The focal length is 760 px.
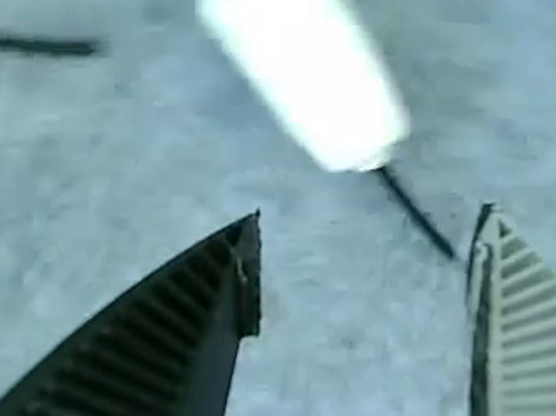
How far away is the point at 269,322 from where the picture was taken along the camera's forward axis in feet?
0.706

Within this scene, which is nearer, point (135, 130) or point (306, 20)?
point (306, 20)

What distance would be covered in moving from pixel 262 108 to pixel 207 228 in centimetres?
3.7

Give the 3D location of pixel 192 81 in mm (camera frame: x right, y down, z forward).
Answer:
(-20, -30, 175)

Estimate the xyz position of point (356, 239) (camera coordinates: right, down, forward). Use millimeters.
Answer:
(21, 8, 200)

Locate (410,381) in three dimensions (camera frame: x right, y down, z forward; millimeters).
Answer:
(39, 51, 229)

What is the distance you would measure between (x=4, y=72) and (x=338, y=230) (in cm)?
9.0

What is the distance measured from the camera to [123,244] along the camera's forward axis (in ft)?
0.656

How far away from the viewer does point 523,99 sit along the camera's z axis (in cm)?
17.9

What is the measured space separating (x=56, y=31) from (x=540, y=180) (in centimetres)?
12.3

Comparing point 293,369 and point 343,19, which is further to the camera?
point 293,369

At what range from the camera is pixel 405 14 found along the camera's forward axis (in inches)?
6.57

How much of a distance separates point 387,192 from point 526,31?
0.052m

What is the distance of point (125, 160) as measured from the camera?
0.186 meters

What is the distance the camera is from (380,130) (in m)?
0.161

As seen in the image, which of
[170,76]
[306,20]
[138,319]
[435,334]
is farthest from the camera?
[435,334]

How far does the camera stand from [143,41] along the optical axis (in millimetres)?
170

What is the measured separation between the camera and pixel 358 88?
157mm

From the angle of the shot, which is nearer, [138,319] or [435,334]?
[138,319]

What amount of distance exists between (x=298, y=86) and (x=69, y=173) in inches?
2.62

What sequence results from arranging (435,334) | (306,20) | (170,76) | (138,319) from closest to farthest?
(138,319) → (306,20) → (170,76) → (435,334)

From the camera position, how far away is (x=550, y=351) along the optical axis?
10.5cm

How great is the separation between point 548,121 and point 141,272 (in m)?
0.111
